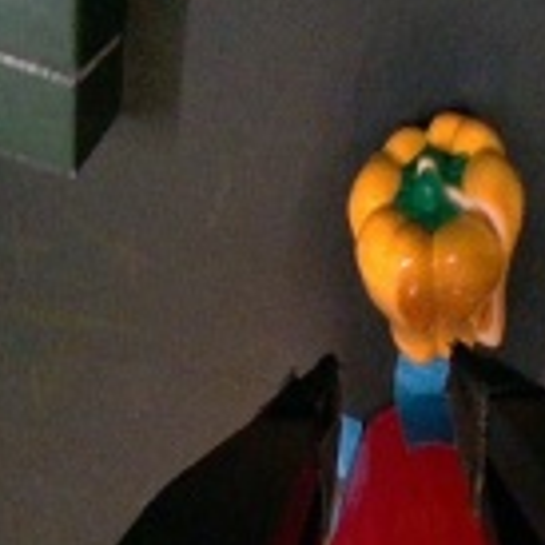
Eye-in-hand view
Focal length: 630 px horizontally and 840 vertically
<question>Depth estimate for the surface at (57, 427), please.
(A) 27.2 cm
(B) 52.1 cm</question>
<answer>(A) 27.2 cm</answer>
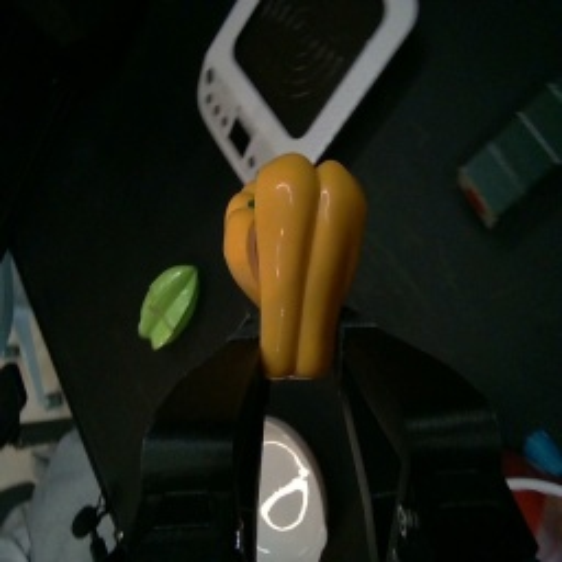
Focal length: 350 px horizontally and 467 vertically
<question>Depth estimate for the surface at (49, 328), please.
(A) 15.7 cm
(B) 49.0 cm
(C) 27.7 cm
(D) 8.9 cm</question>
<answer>(B) 49.0 cm</answer>
